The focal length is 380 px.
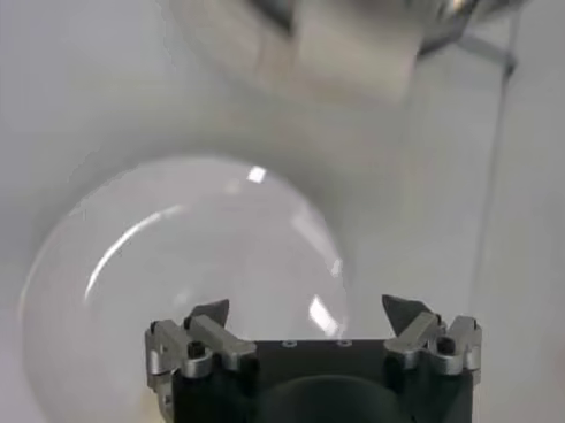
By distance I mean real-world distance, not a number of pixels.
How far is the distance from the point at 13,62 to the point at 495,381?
63.1 cm

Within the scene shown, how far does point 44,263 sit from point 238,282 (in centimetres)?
18.0

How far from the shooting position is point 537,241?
454 millimetres

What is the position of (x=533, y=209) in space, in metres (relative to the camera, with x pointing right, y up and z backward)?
(0.315, 0.002, -0.468)

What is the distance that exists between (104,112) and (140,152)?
0.049 meters

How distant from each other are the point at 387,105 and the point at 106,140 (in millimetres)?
322

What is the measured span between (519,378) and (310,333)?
261 mm

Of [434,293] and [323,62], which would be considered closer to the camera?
[323,62]

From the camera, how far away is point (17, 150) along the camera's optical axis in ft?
1.132

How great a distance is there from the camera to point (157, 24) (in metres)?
0.380

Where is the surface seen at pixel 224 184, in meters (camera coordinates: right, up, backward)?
(-0.058, 0.027, -0.387)

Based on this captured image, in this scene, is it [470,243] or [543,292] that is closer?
[543,292]

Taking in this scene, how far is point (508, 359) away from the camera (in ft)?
1.524

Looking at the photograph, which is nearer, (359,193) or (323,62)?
(323,62)

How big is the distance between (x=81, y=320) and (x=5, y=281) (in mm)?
73

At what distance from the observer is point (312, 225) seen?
41.6 centimetres

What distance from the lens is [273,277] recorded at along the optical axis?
42.0cm

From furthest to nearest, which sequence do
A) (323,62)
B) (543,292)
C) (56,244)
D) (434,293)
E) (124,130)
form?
1. (434,293)
2. (543,292)
3. (124,130)
4. (56,244)
5. (323,62)

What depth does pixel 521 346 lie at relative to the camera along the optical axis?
1.475 feet

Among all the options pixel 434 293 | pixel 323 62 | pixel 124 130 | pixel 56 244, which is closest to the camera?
pixel 323 62

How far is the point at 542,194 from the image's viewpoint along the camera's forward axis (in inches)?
18.10

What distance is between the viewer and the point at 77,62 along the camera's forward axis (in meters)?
0.359

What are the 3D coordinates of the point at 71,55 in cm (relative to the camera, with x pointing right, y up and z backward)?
(-19.5, 14.4, -35.7)
